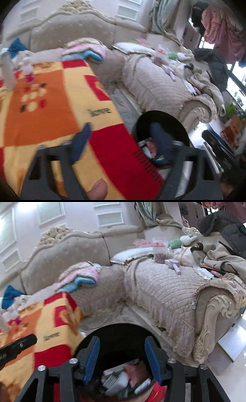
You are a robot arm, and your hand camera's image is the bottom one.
Work out how far the folded pink-and-blue towel seen at <83, 276> is from the camera's viewpoint. Give it in centimetres.

99.6

How far from the camera would you say pixel <86, 379> is? Give it in centimetres.

6.1

quick check: pixel <54, 382> or pixel <179, 280> closer to cam?

pixel <54, 382>

Checking: how far is the lilac brush seen at <174, 265> from my camera right now? Give it in centimetres.

75.4

I'm wondering how far the folded pink-and-blue towel seen at <83, 276> is from the lilac brush seen at <174, 265>. Give it in centimetres.

79.5

Does the beige quilted sofa seen at <165, 291> sit beyond the 100 cm mark from the camera?

no

What depth would a depth sensor at the camera report for pixel <94, 247>? Give it in centimetres.

151.9

whats closer to the camera pixel <182, 255> or pixel <102, 381>

pixel <102, 381>

